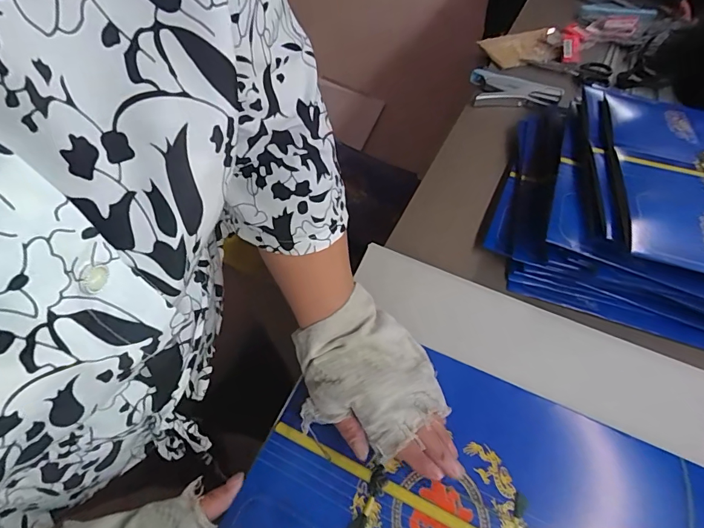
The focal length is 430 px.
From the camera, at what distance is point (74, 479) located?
12.09 inches

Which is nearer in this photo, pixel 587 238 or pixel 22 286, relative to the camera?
pixel 22 286

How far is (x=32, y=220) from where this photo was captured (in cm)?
13.6

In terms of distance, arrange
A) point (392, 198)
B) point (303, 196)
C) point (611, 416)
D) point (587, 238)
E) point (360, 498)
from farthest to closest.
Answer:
point (392, 198) → point (587, 238) → point (611, 416) → point (360, 498) → point (303, 196)

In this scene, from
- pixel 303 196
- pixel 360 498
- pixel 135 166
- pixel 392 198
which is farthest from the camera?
pixel 392 198

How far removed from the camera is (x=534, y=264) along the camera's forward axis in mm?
519

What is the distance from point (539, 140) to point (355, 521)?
552 millimetres

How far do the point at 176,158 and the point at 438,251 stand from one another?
42.3 centimetres

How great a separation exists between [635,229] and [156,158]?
46.0cm

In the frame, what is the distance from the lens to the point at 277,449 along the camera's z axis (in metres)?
0.397

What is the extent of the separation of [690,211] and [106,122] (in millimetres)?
559

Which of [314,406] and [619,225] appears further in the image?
[619,225]

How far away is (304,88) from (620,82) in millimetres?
731

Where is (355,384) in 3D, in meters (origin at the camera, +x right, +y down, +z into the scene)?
(0.003, 0.105, 0.376)

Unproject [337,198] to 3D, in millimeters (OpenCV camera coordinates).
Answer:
(-12, -54, 351)

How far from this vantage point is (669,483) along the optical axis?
388 millimetres

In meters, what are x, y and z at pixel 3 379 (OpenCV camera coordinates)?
(-0.115, 0.038, 0.142)

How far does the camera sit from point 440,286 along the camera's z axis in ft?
1.694

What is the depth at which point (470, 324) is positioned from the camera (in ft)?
1.598

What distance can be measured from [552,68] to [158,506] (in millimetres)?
893

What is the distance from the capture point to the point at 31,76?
0.135 metres

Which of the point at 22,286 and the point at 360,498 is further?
the point at 360,498

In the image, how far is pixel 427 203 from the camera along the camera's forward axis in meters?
0.621
